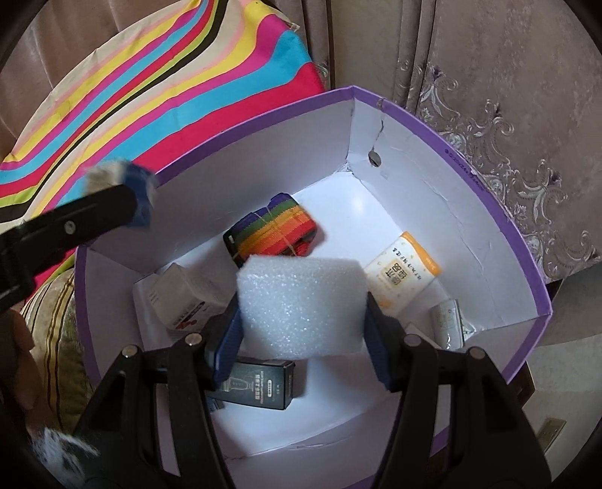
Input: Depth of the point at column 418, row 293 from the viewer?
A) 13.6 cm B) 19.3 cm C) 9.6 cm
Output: B
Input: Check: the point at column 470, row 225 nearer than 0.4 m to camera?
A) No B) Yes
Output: B
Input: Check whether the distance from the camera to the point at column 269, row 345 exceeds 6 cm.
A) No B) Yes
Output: B
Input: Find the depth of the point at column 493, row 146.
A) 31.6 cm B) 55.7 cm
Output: B
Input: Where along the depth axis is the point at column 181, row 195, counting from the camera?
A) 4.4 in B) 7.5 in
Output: B
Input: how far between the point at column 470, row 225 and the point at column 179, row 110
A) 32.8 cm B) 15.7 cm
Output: A
